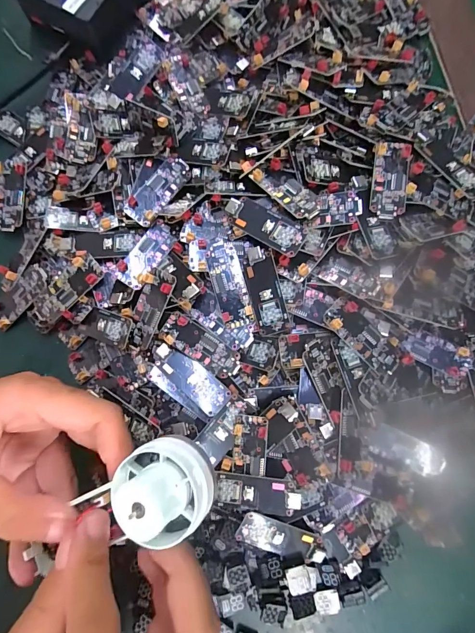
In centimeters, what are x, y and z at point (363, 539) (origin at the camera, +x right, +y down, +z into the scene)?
(7.2, 12.7, 20.8)

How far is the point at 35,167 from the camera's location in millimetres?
255

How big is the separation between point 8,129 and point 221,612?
1.137ft

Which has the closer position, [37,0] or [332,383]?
[332,383]

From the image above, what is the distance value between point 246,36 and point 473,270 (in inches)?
8.88

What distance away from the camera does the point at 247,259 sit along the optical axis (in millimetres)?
219

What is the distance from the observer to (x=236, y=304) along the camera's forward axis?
217 mm

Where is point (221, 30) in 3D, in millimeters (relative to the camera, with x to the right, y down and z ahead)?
(-11, -208, 262)

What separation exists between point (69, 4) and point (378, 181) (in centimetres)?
24.6

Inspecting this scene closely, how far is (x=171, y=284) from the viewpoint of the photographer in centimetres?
21.2

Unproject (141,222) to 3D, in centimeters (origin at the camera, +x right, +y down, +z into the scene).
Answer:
(-6.1, -5.9, 22.9)

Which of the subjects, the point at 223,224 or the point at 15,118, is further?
the point at 15,118

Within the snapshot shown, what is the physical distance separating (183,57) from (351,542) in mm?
334

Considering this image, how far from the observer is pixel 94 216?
0.237 m

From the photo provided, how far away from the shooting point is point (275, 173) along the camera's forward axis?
0.723 ft

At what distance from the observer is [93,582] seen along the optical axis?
13.8 cm

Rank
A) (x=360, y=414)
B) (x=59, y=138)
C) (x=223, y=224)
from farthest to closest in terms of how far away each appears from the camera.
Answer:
(x=59, y=138) > (x=223, y=224) > (x=360, y=414)

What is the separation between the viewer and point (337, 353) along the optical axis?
206mm

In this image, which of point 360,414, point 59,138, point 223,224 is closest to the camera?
point 360,414

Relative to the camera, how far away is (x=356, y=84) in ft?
0.755

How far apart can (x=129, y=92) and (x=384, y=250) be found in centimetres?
20.5

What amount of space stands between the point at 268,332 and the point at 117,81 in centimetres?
20.7

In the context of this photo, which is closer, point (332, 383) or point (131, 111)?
point (332, 383)
